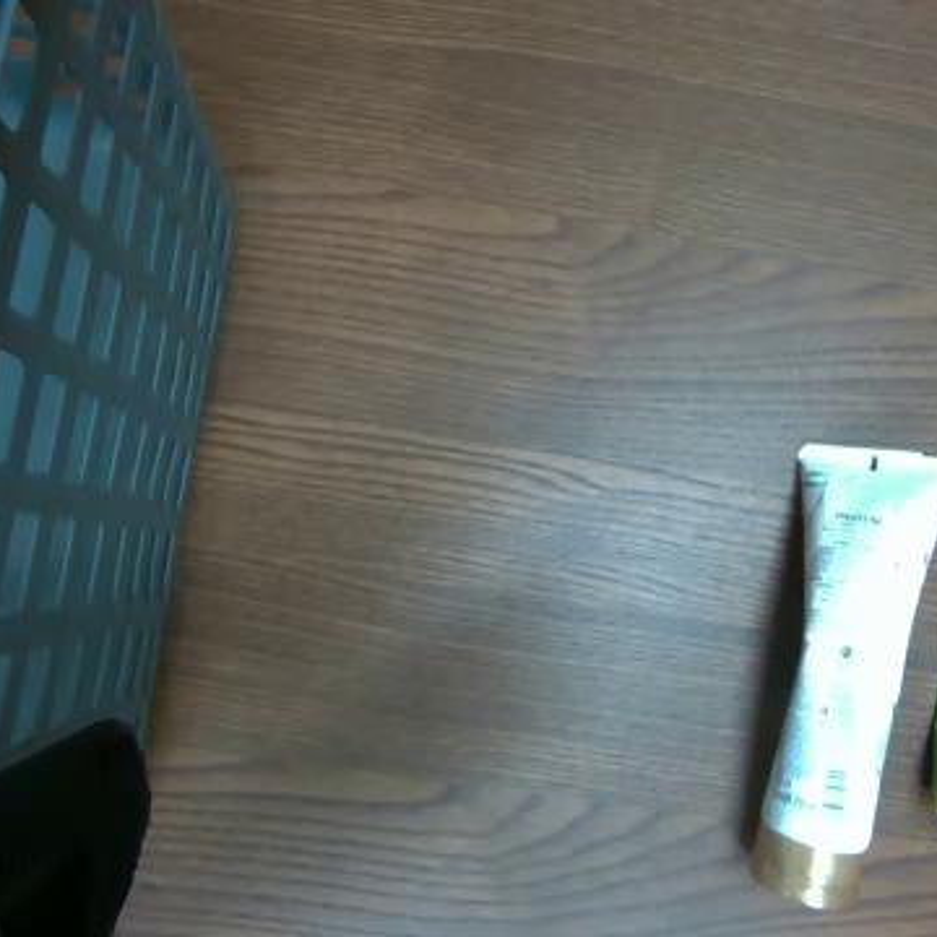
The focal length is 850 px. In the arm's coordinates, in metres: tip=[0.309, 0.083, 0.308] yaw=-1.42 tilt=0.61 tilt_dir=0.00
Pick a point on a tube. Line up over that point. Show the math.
Tube: pixel (875, 490)
Spot straight below the gripper: (502, 634)
Gap right in the picture: about 0.171 m
Gap up in the picture: about 0.069 m
Picture right, in the arm's axes = (cos(yaw), sin(yaw)) = (cos(-1.42), sin(-1.42)) = (0.150, -0.989)
Picture up, in the arm's axes = (-sin(yaw), cos(yaw)) = (0.989, 0.150)
Move = gap right * picture right + gap up * picture up = 0.171 * (0.150, -0.989) + 0.069 * (0.989, 0.150) = (0.094, -0.159) m
Target = tip + move = (0.309, 0.083) + (0.094, -0.159) = (0.403, -0.076) m
Distance to move = sqrt(0.094^2 + (-0.159)^2) = 0.185 m
Lined up before moving (within 0.02 m)? 0.185 >= 0.02, so no
